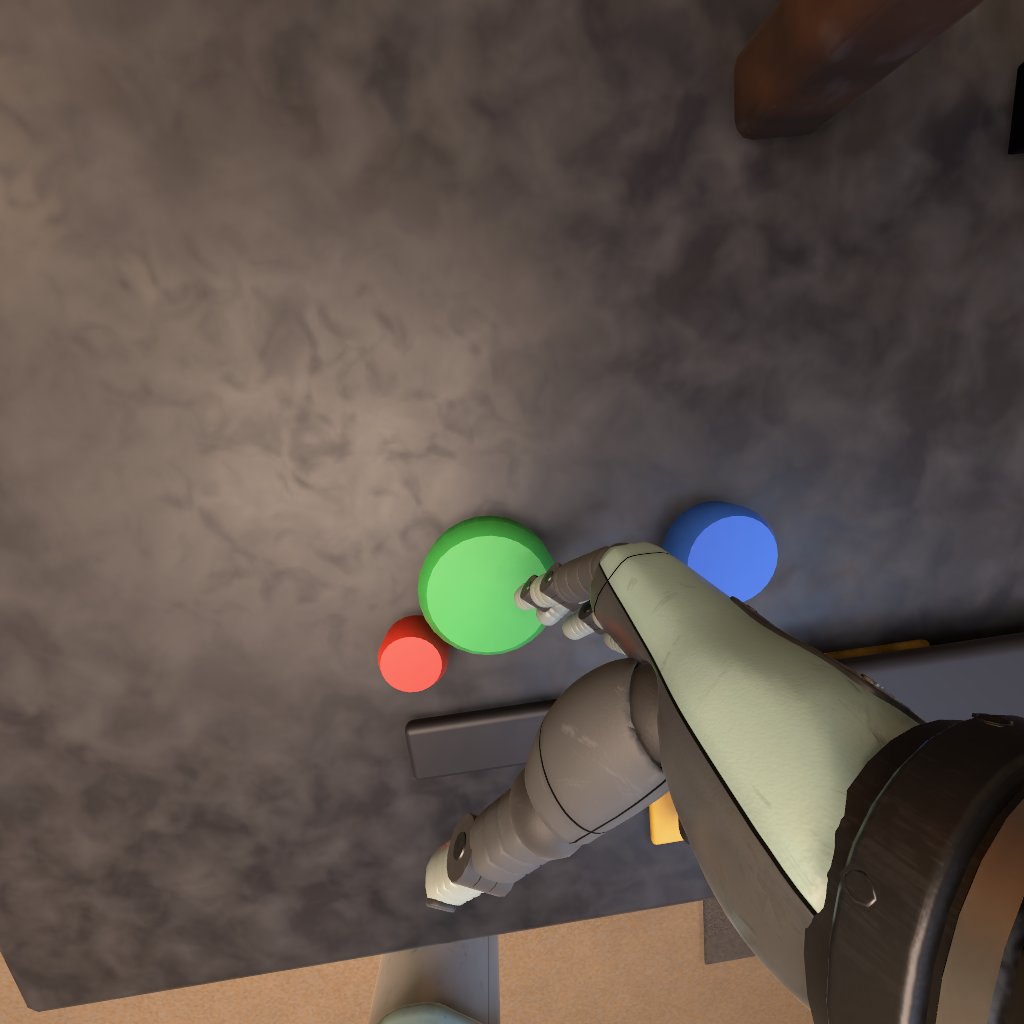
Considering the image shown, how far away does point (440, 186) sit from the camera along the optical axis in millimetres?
244

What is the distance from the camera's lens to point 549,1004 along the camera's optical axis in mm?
1413

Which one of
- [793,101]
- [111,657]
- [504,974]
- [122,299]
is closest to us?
[793,101]

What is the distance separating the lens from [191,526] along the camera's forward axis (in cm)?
27.4

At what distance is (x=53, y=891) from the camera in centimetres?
32.3

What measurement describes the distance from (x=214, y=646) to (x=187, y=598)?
0.132ft

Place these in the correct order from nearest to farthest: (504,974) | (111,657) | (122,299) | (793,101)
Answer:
(793,101) → (122,299) → (111,657) → (504,974)

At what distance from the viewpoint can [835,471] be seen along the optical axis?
11.66 inches

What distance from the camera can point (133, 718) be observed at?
29.8 centimetres

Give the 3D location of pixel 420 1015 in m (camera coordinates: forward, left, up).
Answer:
(0.431, 0.100, -0.549)

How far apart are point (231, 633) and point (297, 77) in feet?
1.169

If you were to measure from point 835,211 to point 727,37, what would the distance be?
124mm

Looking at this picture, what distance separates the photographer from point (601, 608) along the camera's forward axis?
12.1 cm

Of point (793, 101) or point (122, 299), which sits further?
point (122, 299)

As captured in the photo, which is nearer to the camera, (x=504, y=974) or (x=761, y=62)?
(x=761, y=62)

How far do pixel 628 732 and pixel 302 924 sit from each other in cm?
45.6

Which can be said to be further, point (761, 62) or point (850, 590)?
point (850, 590)

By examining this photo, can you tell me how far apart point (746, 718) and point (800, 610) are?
1.045ft

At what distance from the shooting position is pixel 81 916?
0.329m

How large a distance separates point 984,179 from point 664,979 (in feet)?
7.365

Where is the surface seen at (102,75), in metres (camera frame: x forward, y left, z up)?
(0.224, 0.231, 0.247)

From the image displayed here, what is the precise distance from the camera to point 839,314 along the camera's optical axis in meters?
0.274

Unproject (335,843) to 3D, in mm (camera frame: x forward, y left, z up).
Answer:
(331, 148, -277)
